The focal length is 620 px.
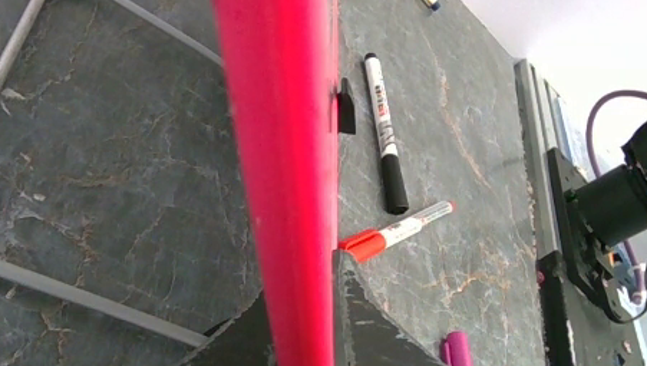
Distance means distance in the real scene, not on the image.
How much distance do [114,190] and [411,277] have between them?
17.8 cm

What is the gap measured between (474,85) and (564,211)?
0.149 m

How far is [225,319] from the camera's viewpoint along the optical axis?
0.779 feet

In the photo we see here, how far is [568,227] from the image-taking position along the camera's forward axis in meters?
0.540

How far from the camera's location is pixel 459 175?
46.8cm

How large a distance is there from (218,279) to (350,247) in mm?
84

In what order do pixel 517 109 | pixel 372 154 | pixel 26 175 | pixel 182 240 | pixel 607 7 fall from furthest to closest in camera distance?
pixel 607 7 > pixel 517 109 > pixel 372 154 > pixel 182 240 > pixel 26 175

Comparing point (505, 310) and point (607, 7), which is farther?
point (607, 7)

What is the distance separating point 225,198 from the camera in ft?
0.895

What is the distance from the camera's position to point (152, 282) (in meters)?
0.223

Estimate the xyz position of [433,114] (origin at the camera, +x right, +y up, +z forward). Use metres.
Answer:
(0.088, 0.055, 0.495)

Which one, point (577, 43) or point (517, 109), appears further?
point (577, 43)

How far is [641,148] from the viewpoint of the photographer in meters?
0.533

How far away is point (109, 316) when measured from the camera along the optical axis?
203 millimetres

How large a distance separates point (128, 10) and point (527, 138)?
472 mm

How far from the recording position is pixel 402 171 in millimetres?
404

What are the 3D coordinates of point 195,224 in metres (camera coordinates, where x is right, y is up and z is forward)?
(-0.052, -0.017, 0.251)

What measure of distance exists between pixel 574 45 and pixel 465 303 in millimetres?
551

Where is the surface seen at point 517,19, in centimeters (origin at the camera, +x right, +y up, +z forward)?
(24.6, 20.8, 79.0)

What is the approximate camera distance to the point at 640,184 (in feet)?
1.764

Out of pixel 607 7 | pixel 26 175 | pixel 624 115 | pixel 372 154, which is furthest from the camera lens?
pixel 624 115

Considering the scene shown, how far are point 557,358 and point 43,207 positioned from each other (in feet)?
1.206
